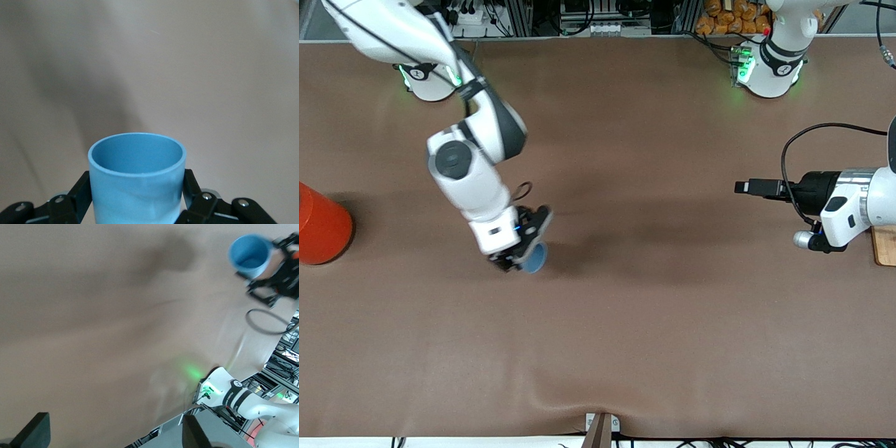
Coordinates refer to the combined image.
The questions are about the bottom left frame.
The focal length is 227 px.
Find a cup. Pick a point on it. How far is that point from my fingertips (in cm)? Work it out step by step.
Where the fingertips would meet: at (116, 427), depth ≈ 16.4 cm
Cup: at (250, 253), depth ≈ 45.0 cm
Forward = object depth − fingertip depth = 45.0 − 16.4 = 28.6 cm
Right of the fingertips ≈ 25.1 cm
Down from the fingertips ≈ -23.9 cm
Straight-line distance = √(forward² + right² + down²) = √(28.6² + 25.1² + (-23.9)²) = 44.9 cm
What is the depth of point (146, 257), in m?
0.510
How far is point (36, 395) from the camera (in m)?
0.520
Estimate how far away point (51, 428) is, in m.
0.605
